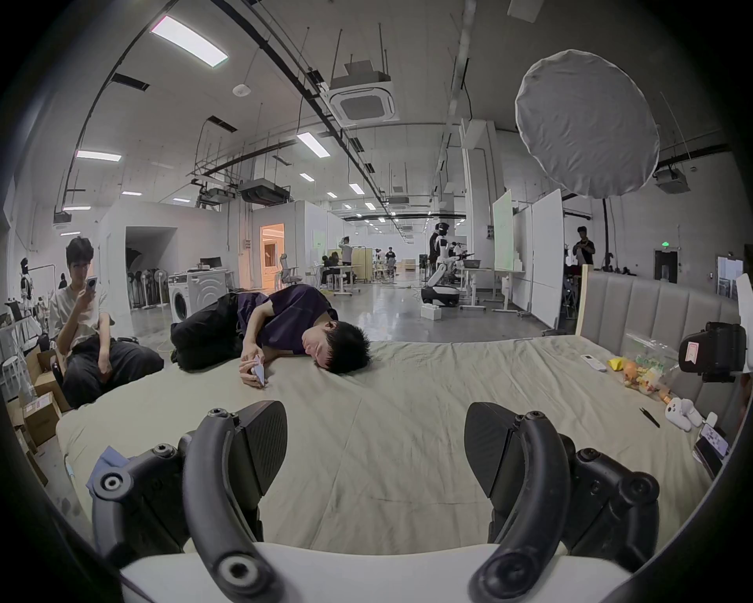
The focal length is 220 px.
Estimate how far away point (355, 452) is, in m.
0.38
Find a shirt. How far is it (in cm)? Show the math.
Position in the image: (299, 304)
Edge pixels: (283, 288), (294, 353)
Size in pixels = √((294 − 283)² + (353 − 288)²) = 66 px
True size ≈ 27.5 cm
Depth = focal length × true size / size in pixels = 220 × 27.5 / 66 = 91.7 cm
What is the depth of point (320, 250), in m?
7.23
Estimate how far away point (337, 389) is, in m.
0.63
